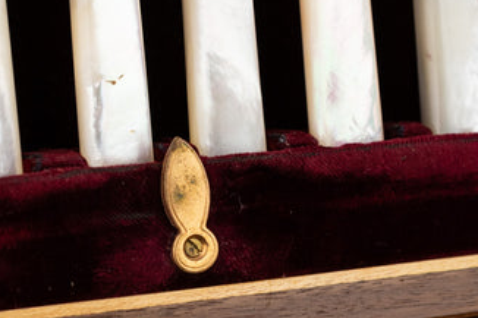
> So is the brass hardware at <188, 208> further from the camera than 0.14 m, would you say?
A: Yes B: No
A
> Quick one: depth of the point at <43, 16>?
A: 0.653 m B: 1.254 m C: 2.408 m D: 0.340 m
D
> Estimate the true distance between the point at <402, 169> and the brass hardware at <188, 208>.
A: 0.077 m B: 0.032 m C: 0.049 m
C
